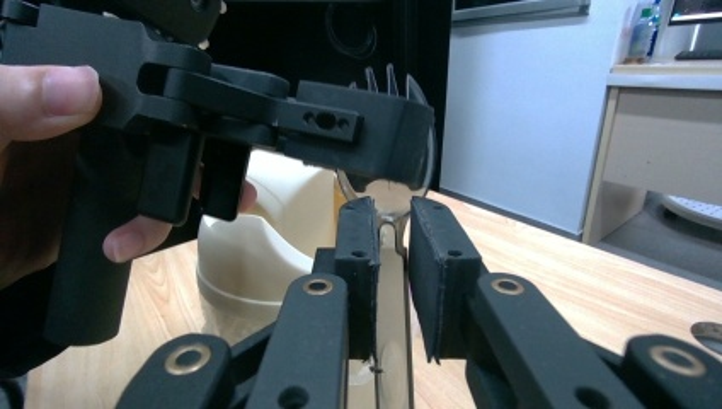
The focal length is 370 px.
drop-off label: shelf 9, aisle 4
Question: nearer the camera? the spot at pixel (710, 234) or the cream container near (257, 239)
Answer: cream container near (257, 239)

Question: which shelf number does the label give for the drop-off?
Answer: shelf 9

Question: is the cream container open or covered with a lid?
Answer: it's open, with no lid on it.

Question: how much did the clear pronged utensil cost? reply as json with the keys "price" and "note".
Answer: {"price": null, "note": "can't tell the price from the photo"}

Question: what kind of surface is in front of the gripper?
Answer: it's a light wood-grain tabletop.

